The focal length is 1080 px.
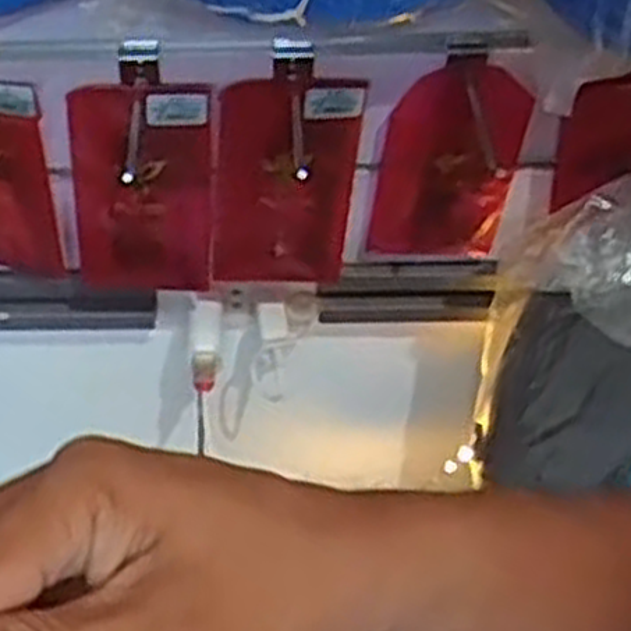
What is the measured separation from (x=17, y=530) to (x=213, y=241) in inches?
17.60

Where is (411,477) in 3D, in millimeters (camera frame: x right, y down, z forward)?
(87, 147, 1033)

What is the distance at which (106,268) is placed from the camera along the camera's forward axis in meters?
0.72

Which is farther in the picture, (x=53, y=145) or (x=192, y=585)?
(x=53, y=145)

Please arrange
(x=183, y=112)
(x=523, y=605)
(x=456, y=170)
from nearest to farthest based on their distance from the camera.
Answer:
1. (x=523, y=605)
2. (x=183, y=112)
3. (x=456, y=170)

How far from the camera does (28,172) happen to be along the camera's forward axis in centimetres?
65.8

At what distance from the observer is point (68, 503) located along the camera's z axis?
0.879 feet

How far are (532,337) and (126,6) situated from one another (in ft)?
1.13

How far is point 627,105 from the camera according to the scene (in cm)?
64.3

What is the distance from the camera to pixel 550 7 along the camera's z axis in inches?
20.16

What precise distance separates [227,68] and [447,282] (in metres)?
0.24

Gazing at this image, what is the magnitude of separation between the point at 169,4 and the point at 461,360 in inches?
18.49

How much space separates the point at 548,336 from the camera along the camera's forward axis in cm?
70.7

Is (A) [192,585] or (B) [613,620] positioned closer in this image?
(A) [192,585]

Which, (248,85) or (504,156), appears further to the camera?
(504,156)

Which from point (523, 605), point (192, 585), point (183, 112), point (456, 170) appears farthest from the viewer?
point (456, 170)

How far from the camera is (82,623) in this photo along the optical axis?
0.25m

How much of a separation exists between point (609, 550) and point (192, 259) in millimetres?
419

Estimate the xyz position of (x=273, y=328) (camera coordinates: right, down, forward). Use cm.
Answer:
(-3.2, 0.9, 82.6)

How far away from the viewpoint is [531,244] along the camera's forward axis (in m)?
0.68

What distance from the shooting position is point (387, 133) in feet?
2.18

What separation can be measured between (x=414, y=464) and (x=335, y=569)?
2.457 feet

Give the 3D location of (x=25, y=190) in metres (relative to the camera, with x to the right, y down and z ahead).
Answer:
(-0.183, -0.078, 0.669)
